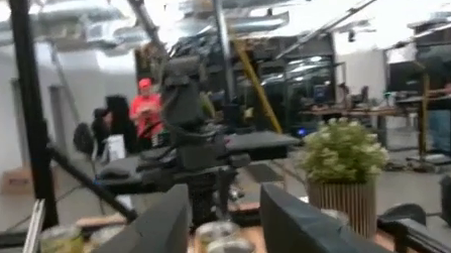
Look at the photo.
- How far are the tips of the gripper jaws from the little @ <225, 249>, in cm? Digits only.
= 34.5
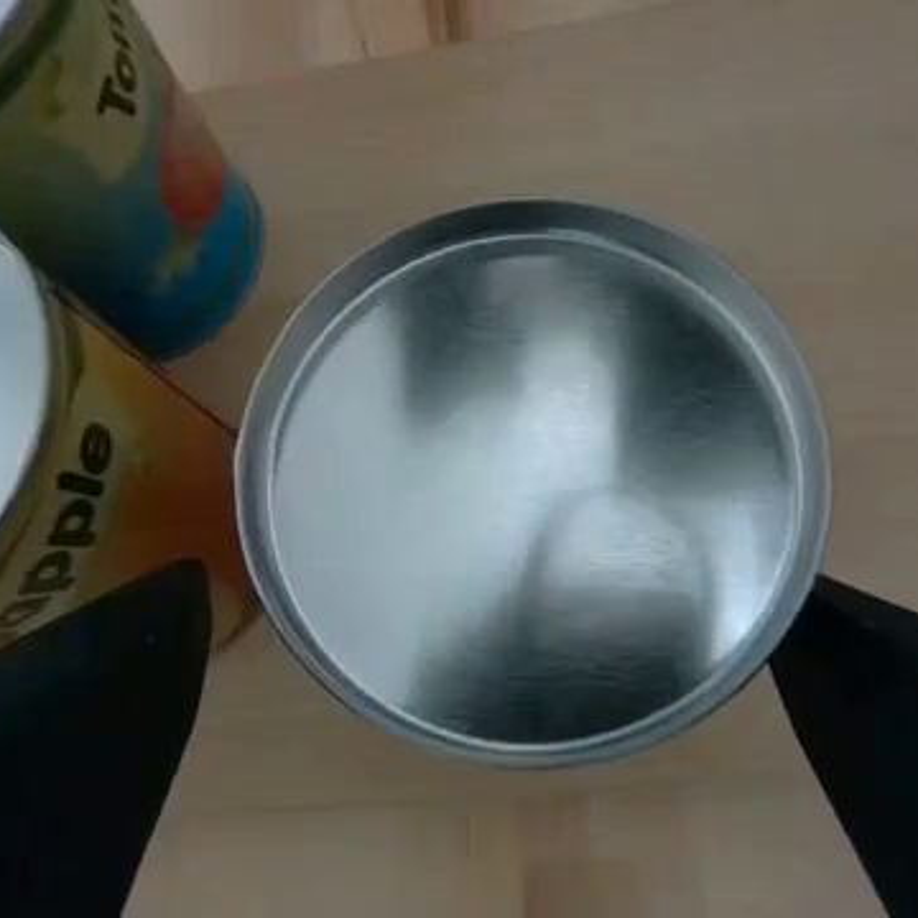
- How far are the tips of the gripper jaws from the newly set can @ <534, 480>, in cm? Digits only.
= 2.1
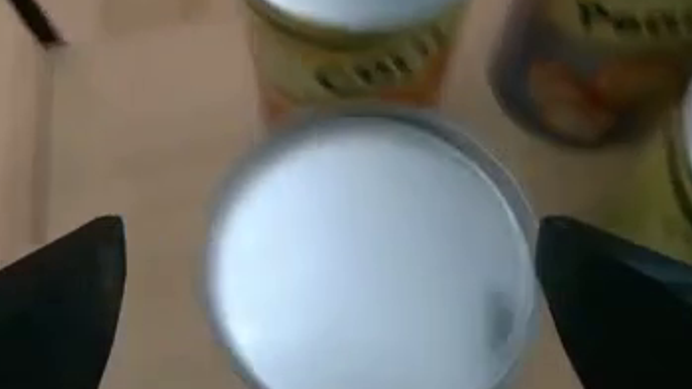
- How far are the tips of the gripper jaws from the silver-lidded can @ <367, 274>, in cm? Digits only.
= 2.4
